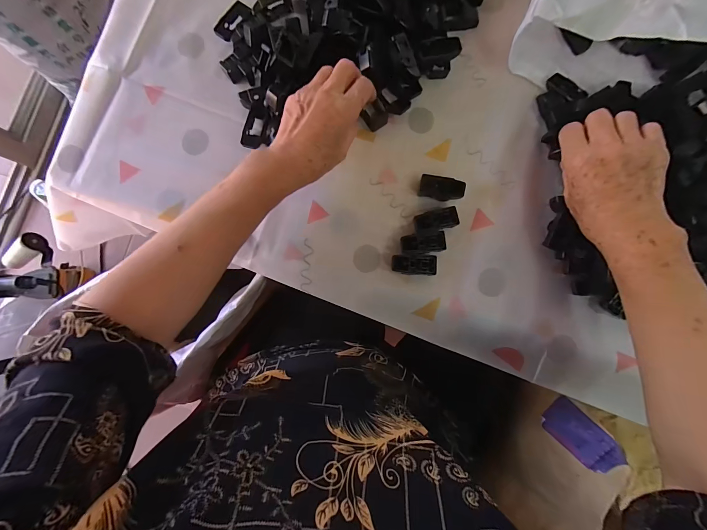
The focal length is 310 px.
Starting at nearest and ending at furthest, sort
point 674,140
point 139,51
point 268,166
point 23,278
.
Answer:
point 268,166
point 674,140
point 139,51
point 23,278

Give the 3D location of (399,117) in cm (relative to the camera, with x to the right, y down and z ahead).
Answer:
(5.5, -17.9, 37.8)

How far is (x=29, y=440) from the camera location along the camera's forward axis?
171 mm

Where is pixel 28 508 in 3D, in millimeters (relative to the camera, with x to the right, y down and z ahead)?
(-158, 119, 152)

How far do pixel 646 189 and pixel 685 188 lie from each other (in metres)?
0.090

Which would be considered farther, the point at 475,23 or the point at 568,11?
the point at 475,23

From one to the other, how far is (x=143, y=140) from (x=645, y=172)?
52.2 cm

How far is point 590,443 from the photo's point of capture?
36.1cm

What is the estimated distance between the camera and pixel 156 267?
0.834 ft

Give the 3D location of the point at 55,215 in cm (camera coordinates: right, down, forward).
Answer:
(-40.6, -6.7, 42.7)

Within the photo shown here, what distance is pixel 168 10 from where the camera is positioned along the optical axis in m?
0.382

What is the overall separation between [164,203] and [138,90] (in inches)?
5.55

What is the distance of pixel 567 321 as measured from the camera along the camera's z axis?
35.3 cm

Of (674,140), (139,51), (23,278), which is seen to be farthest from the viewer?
(23,278)

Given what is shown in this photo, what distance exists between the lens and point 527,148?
1.222ft

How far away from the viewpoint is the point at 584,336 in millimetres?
353

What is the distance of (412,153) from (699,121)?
305 millimetres

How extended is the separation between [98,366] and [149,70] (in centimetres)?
35.3

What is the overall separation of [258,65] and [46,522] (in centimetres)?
41.0

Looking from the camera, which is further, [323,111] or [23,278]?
[23,278]

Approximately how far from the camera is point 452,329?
363 millimetres

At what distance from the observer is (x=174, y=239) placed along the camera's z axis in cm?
26.1
